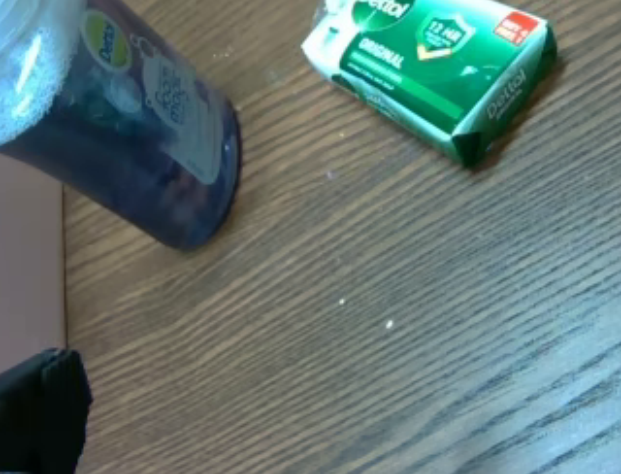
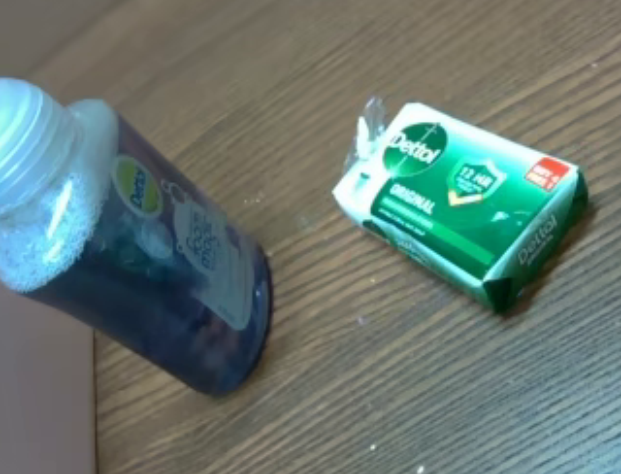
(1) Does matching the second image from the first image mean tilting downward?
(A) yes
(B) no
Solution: B
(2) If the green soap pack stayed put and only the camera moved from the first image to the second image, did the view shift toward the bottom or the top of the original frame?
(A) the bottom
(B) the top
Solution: B
